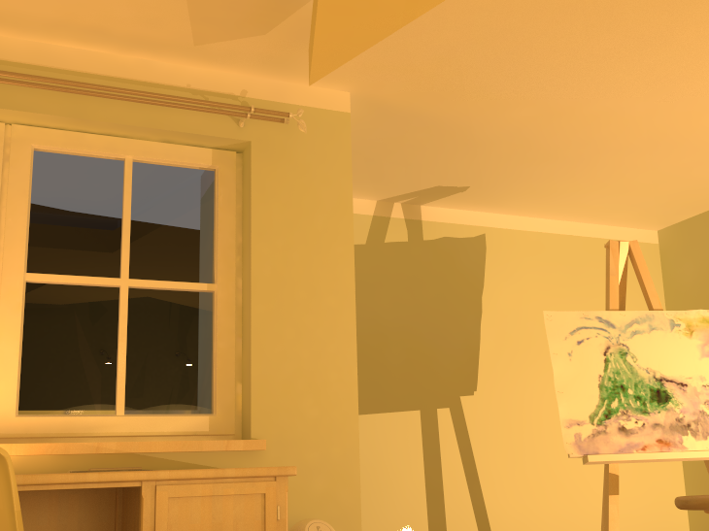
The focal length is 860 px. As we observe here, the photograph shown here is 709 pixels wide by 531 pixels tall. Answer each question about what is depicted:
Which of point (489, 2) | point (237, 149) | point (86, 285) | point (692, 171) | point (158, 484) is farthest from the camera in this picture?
point (692, 171)

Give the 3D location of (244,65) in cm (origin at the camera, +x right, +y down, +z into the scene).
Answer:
(-46, -85, 370)

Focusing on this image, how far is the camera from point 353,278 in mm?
3748

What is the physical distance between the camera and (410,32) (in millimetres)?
3444

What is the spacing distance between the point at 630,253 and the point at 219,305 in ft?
7.02

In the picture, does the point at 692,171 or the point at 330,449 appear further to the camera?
the point at 692,171

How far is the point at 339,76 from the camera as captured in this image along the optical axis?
3.81 metres

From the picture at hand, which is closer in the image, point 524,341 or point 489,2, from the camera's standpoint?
point 489,2

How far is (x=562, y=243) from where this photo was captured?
5955mm

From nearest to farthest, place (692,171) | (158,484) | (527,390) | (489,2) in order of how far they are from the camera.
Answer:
(158,484) → (489,2) → (692,171) → (527,390)

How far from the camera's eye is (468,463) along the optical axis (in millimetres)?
5286

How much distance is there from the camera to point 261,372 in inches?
138

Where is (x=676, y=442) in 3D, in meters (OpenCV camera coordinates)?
(1.49, 0.82, 3.91)

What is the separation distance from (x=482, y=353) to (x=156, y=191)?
262cm

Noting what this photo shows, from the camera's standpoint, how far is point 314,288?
367 centimetres

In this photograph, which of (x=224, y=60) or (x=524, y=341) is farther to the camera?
(x=524, y=341)

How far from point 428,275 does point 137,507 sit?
3.06m

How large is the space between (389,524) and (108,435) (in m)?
2.19

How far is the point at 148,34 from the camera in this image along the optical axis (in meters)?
3.44

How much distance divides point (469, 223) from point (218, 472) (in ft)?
11.2

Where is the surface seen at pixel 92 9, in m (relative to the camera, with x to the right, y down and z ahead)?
(-0.96, -0.94, 3.26)

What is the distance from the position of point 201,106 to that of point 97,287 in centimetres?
87

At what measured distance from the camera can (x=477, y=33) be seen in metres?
3.46
